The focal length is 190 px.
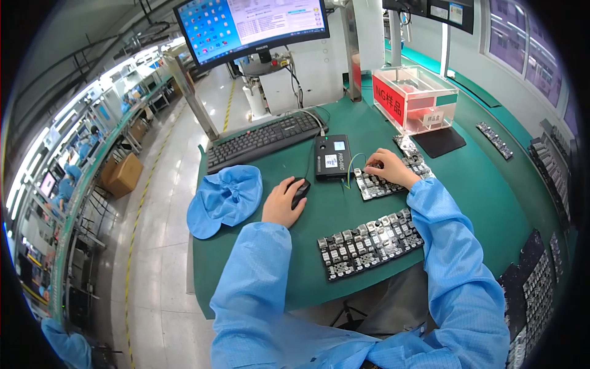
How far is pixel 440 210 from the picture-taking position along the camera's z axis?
0.306 meters

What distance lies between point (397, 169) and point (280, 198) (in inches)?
11.33

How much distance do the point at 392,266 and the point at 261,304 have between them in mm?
275

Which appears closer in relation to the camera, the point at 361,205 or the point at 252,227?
the point at 252,227

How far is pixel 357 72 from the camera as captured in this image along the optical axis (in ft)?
2.022

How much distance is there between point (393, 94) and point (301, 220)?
49.9cm

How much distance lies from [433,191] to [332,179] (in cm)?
25.9

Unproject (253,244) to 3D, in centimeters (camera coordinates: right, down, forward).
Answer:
(-8.2, 12.6, 36.7)

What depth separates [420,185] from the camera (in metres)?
0.347

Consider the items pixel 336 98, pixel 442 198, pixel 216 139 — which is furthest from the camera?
pixel 336 98

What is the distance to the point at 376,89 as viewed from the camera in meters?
0.629

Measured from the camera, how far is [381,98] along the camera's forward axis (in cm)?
62.3

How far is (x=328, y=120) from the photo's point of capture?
0.640 m

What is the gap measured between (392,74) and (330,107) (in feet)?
1.001

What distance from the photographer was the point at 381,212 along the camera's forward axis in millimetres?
403

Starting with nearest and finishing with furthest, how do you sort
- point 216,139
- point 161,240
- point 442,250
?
point 442,250 < point 216,139 < point 161,240

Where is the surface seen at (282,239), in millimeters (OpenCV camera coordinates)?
(-23, 115, 373)

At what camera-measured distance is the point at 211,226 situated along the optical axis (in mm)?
471

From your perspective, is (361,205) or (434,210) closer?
(434,210)

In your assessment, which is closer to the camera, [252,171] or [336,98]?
[252,171]

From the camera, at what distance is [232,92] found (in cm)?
287.2

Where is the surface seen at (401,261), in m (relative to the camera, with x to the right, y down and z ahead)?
(0.228, 0.164, 0.327)

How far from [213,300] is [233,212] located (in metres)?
0.229
